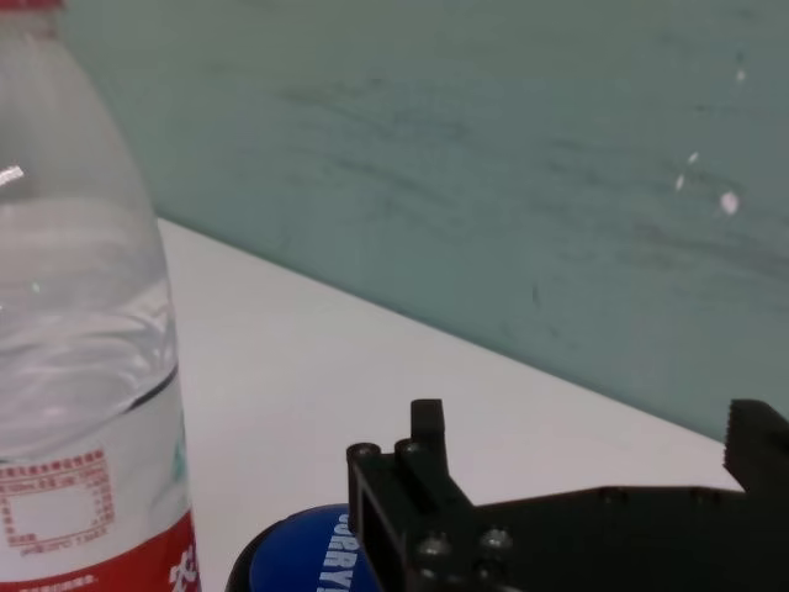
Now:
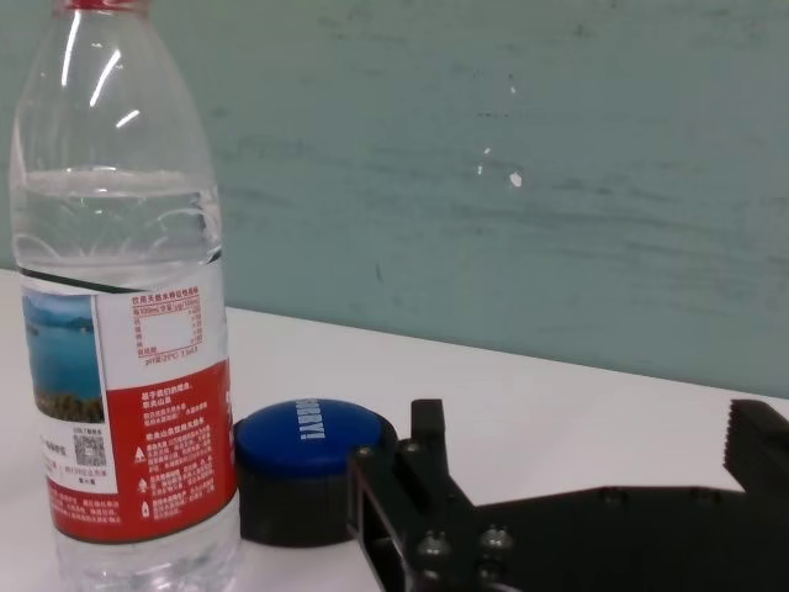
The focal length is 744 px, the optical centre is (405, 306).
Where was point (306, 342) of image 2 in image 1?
[439, 366]
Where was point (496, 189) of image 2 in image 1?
[698, 212]
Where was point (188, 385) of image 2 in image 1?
[91, 578]
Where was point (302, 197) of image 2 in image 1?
[457, 191]
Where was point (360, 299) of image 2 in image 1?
[512, 320]
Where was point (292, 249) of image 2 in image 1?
[442, 249]
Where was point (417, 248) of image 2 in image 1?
[585, 272]
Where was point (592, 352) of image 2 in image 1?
out of view
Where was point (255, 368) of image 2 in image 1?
[368, 398]
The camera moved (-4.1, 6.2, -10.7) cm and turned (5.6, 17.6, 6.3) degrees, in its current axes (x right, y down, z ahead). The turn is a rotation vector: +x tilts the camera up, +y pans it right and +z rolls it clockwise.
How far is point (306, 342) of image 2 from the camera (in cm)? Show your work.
Match in image 1: (439, 366)
Lens distortion: small
Without the rotation = (439, 366) rotated by (-5.6, -17.6, -6.3) degrees = (216, 452)
Shift in y = 452 - 342 = 110 px
Pixels from centre = 452 - 306 = 146 px
Depth = (focal length * move down - pixels from centre * move ahead) / shift = (744 * 6.2 - 146 * (-10.7)) / 110 = (4612.8 - (-1562.2)) / 110 = 6175 / 110 = 56.1 cm
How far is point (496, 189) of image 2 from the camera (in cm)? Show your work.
Match in image 1: (698, 212)
Lens distortion: small
Without the rotation = (698, 212) rotated by (-5.6, -17.6, -6.3) degrees = (447, 272)
Shift in y = 272 - 189 = 83 px
Pixels from centre = 272 - 306 = -34 px
Depth = (focal length * move down - pixels from centre * move ahead) / shift = (744 * 6.2 - (-34) * (-10.7)) / 83 = (4612.8 - 363.8) / 83 = 4249 / 83 = 51.2 cm
